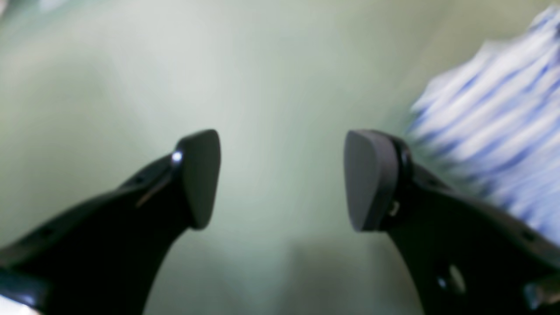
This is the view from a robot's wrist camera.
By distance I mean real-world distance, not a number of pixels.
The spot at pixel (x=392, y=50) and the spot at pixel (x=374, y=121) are 8 centimeters apart.
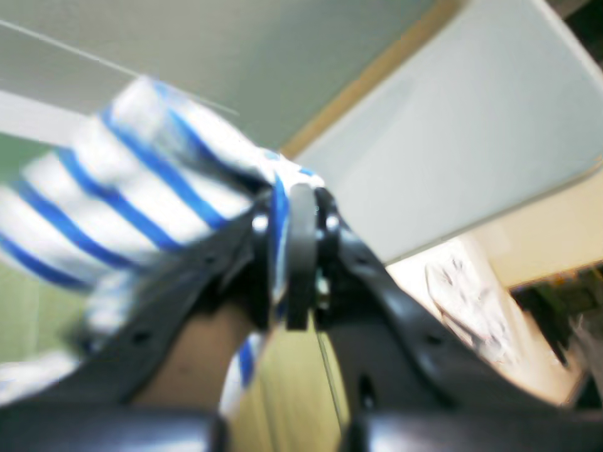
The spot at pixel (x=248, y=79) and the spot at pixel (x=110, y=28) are 17 centimeters apart.
